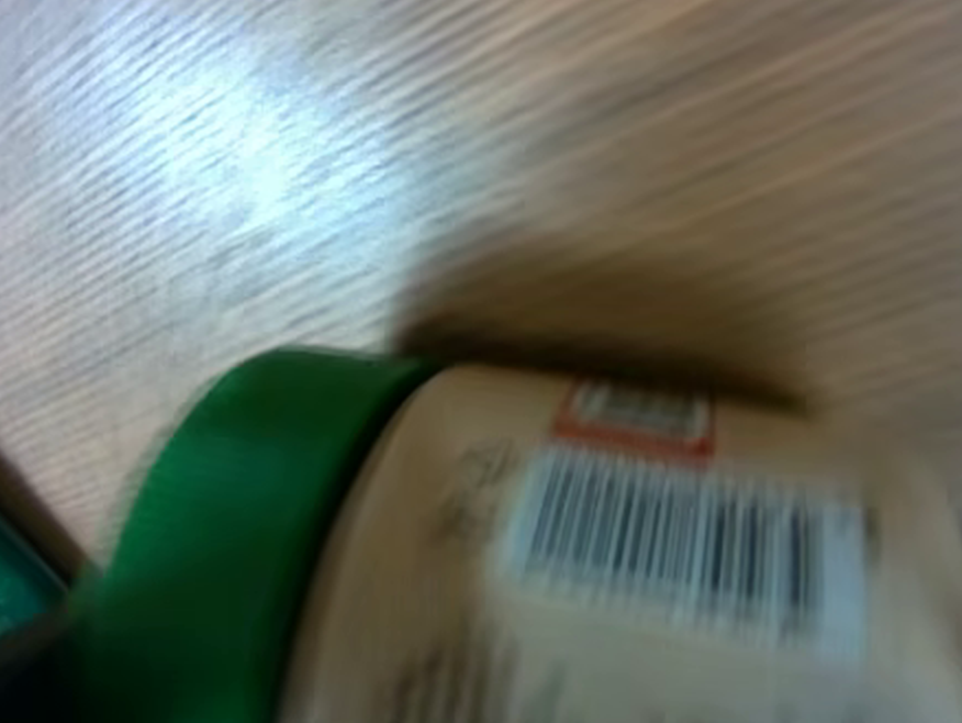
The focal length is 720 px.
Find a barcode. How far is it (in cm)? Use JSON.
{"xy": [728, 550], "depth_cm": 6.5}
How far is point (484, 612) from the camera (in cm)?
6.2
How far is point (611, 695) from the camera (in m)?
0.058
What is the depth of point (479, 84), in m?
0.094
